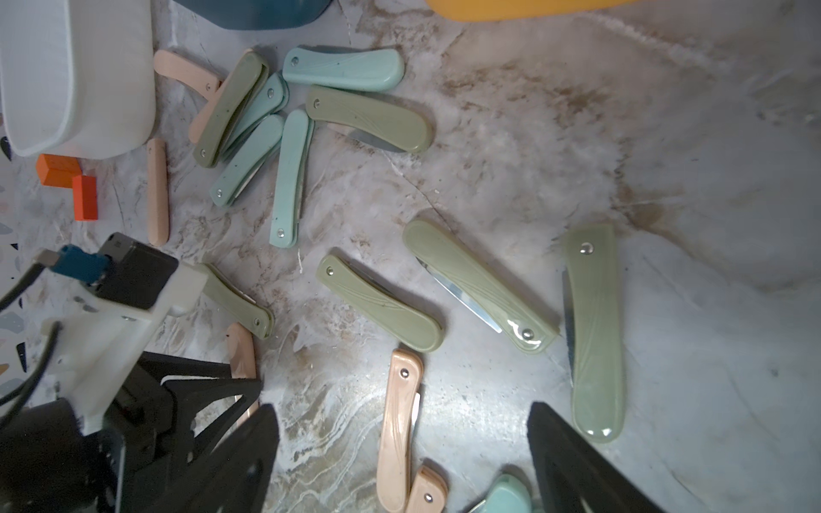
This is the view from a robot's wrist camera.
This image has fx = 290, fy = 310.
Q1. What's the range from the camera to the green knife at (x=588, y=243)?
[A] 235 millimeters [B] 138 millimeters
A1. B

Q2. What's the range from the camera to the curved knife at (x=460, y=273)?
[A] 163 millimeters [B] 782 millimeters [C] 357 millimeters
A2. A

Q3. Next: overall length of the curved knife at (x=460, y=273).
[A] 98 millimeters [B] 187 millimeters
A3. A

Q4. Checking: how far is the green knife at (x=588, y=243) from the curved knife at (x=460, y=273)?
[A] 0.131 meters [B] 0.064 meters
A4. B

